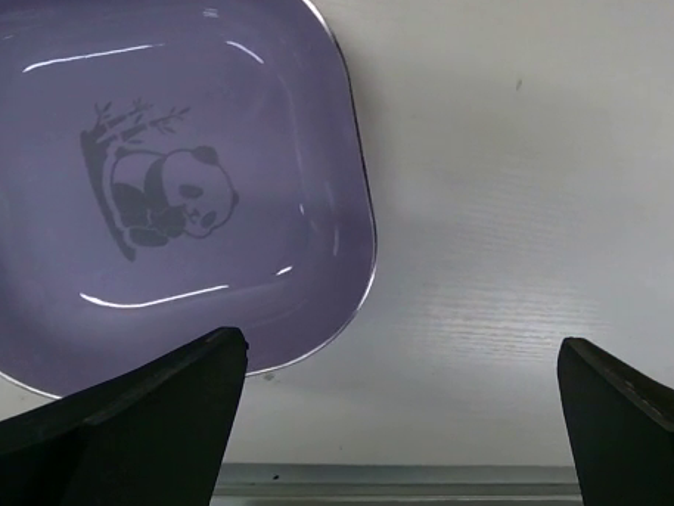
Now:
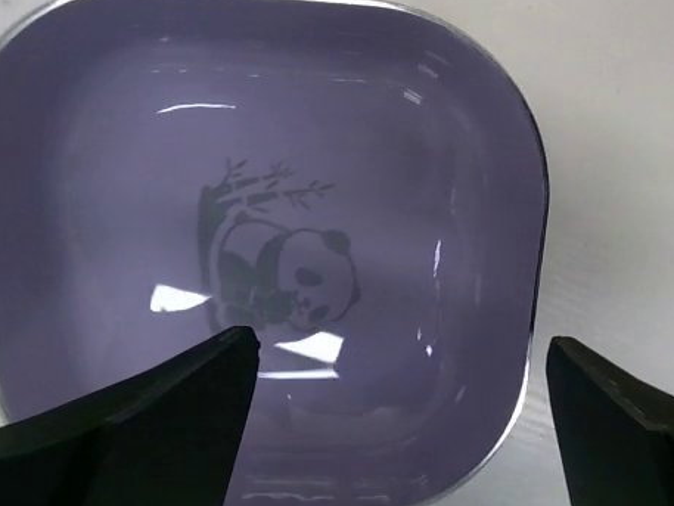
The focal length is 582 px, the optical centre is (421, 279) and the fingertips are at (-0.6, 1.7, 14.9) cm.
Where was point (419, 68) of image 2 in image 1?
out of view
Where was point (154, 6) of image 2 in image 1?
out of view
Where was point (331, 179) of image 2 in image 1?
[185, 103]
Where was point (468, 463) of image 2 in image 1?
[351, 302]
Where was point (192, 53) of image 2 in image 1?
[32, 17]
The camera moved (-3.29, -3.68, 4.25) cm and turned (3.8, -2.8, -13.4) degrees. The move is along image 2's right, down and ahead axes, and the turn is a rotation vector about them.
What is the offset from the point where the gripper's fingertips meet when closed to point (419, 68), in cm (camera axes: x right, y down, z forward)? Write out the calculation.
Match in image 1: out of view, so can't triangulate
Depth by eye ≈ 15.3 cm
Right of the camera = (x − centre x) × depth / focal length = (419 − 421) × 15.3 / 582 = -0.1 cm
Down from the camera = (y − centre y) × depth / focal length = (68 − 279) × 15.3 / 582 = -5.5 cm
From the fingertips = (right, down, depth) − fingertips = (-0.1, -5.5, 15.3) − (-0.6, 1.7, 14.9) = (0.5, -7.2, 0.4) cm
Between the fingers? no
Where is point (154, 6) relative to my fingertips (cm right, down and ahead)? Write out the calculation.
Match in image 1: out of view, so can't triangulate
Depth by eye ≈ 13.2 cm
Right of the camera ≈ -6.2 cm
Down from the camera ≈ -6.3 cm
From the fingertips = (right, down, depth) − fingertips = (-6.2, -6.3, 13.2) − (-0.6, 1.7, 14.9) = (-5.6, -8.0, -1.7) cm
Between the fingers? no
